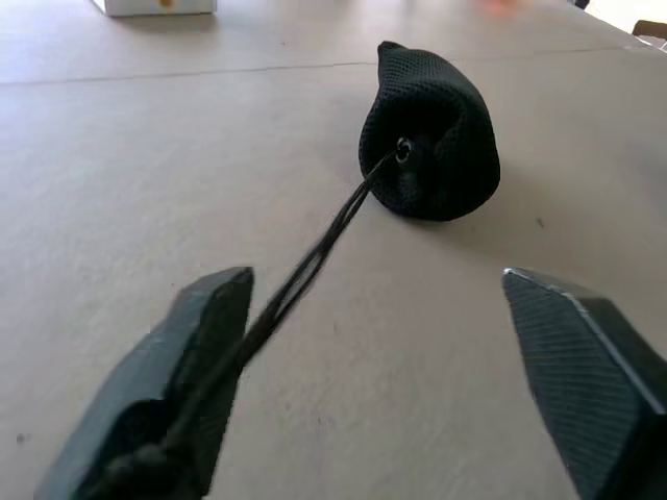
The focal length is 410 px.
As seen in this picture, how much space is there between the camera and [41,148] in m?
0.20

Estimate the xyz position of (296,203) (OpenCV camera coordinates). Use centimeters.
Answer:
(-1.9, -2.2, 20.1)

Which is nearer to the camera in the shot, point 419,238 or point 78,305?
point 78,305

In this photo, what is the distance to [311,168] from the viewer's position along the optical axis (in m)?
0.22

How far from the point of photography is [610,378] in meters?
0.06

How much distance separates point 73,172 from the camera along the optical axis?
0.19 m

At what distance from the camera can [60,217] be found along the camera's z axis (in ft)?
0.56

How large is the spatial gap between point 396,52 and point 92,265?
18.7 cm

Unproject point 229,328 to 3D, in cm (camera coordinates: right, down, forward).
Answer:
(-2.1, 1.6, 8.0)

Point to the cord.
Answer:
(324, 245)

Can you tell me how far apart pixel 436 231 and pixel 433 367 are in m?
0.08

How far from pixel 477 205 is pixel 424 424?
114 mm

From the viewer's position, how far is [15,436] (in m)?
0.11

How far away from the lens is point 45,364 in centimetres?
12.6

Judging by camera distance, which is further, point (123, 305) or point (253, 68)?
point (253, 68)

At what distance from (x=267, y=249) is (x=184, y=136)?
0.311 feet

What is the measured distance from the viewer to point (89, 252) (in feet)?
0.52

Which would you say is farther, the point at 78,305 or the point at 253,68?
the point at 253,68
